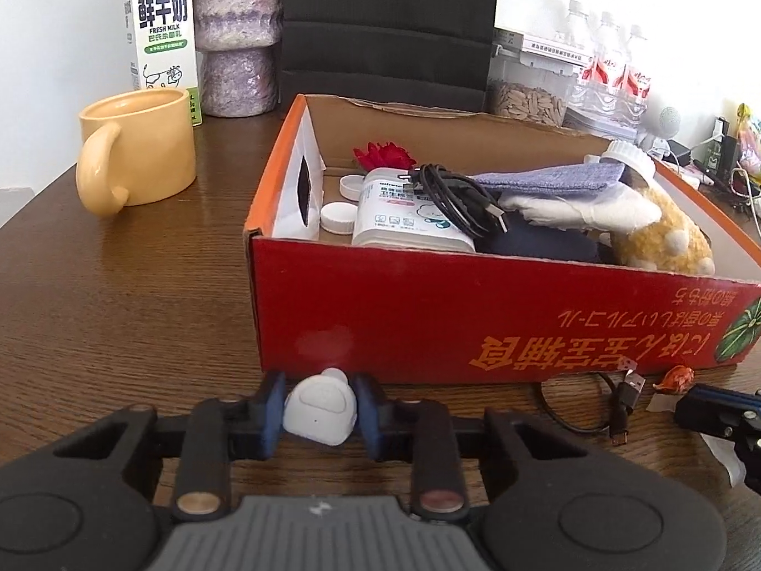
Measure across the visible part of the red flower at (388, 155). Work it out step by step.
Real span ≈ 4.0 cm
Endpoints: (356, 157), (409, 155)
Apparent span = √((409 - 356)² + (157 - 155)²) = 53 px
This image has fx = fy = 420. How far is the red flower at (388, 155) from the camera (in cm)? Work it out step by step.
Distance = focal length · real span / apparent span = 420 · 4.0 / 53 = 31.7 cm
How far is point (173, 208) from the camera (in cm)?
30.2
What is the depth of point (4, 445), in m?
0.135
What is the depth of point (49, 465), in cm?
6.0
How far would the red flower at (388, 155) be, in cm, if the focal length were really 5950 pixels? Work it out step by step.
Distance = focal length · real span / apparent span = 5950 · 4.0 / 53 = 449.1 cm
